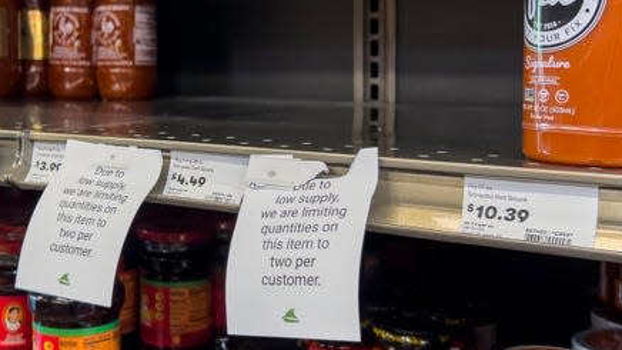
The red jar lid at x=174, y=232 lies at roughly 33.7 in from the camera.
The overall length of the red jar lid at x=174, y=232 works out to 2.3 in.
